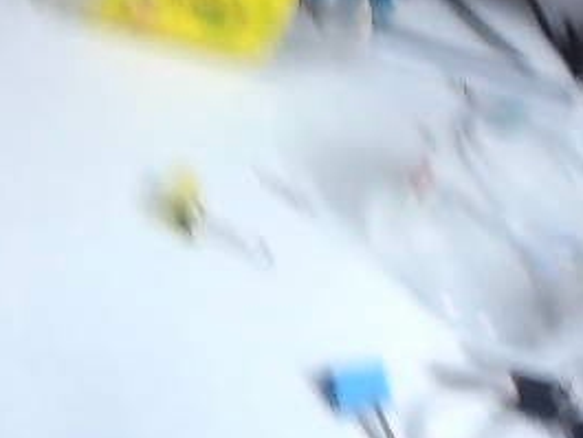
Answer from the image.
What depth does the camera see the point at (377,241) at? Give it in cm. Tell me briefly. Looks like 42.3 centimeters.
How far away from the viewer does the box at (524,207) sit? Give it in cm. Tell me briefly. Around 39.7 centimeters.
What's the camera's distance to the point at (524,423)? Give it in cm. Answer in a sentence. Its depth is about 38.3 centimeters.
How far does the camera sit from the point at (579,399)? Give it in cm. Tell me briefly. Estimated at 41.3 centimeters.
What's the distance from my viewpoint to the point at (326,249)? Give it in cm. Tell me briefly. About 41.0 centimeters.
